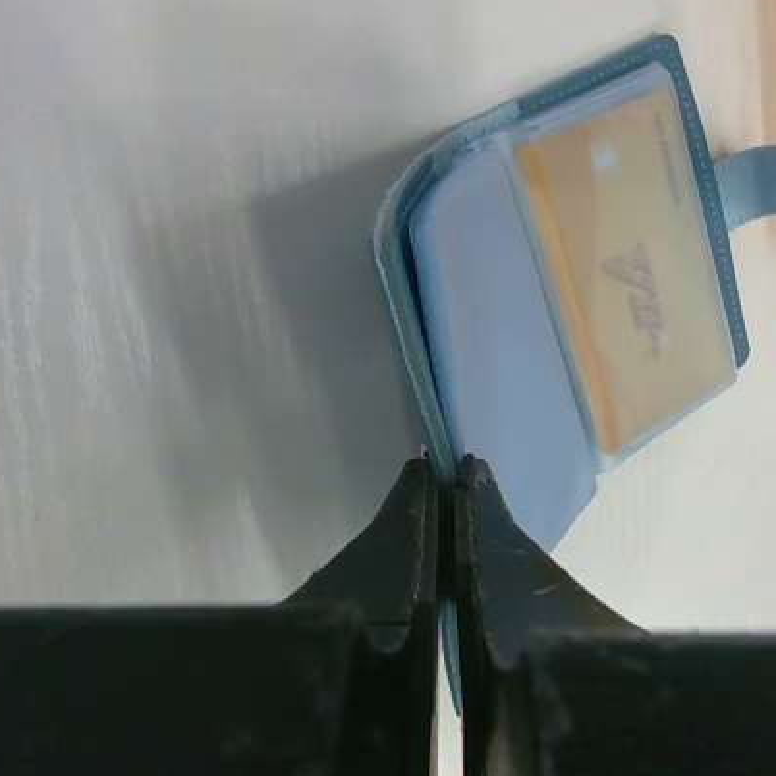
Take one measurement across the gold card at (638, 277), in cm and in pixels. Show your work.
Real size ≈ 8.8 cm
Edges: (593, 118), (678, 416)
Size in pixels = √((678 − 593)² + (416 − 118)²) = 310 px
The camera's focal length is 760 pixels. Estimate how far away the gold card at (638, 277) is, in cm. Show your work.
Distance = focal length × real size / size in pixels = 760 × 8.8 / 310 = 21.6 cm
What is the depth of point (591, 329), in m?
0.197
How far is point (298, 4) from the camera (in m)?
0.155
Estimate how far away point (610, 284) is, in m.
0.199
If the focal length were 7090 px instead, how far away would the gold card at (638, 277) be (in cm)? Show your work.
Distance = focal length × real size / size in pixels = 7090 × 8.8 / 310 = 201.3 cm
